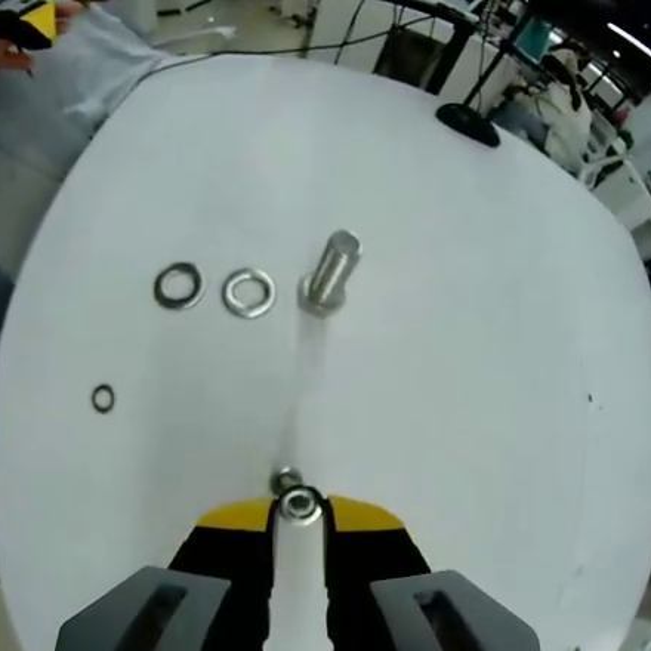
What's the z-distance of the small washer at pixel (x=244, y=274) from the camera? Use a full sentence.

Measured from the camera, the small washer at pixel (x=244, y=274) is 20.9 centimeters away.

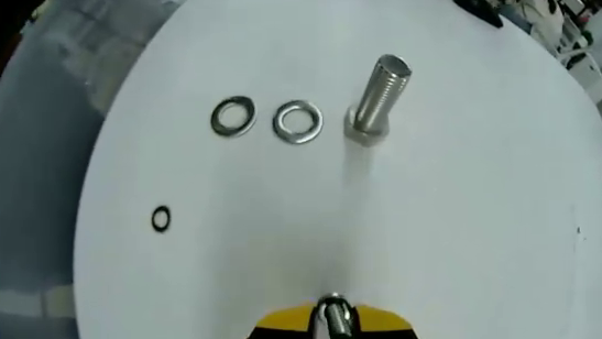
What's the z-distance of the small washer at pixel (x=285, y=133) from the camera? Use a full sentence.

Measured from the camera, the small washer at pixel (x=285, y=133) is 15.5 centimeters away.

